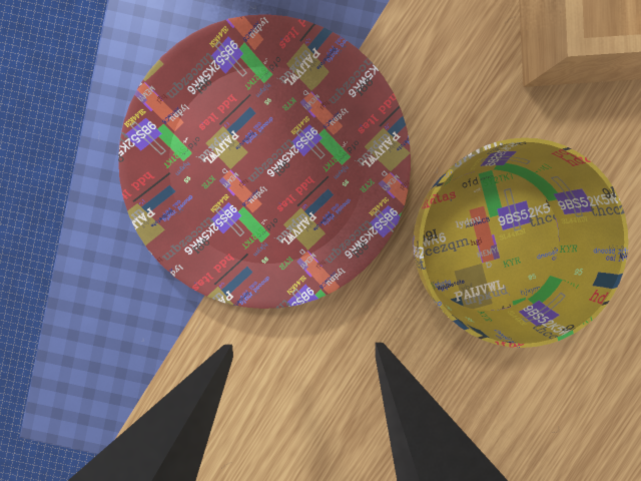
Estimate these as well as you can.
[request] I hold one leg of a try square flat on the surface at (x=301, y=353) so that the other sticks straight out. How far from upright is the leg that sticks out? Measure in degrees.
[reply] 0°
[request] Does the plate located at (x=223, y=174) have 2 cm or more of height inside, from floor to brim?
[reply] no
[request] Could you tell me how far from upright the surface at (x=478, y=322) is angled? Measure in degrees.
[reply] 13°
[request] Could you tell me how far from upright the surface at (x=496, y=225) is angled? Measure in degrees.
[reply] 90°
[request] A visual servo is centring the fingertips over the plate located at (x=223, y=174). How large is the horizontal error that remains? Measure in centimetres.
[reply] 9 cm
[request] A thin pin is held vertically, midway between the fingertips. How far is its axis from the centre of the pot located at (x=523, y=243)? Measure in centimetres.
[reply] 11 cm
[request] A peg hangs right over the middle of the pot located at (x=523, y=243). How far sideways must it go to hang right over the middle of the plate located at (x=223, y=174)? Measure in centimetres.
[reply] 14 cm
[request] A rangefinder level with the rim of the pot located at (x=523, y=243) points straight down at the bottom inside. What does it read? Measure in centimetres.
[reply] 4 cm
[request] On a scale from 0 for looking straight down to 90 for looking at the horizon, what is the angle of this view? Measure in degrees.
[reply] 2°
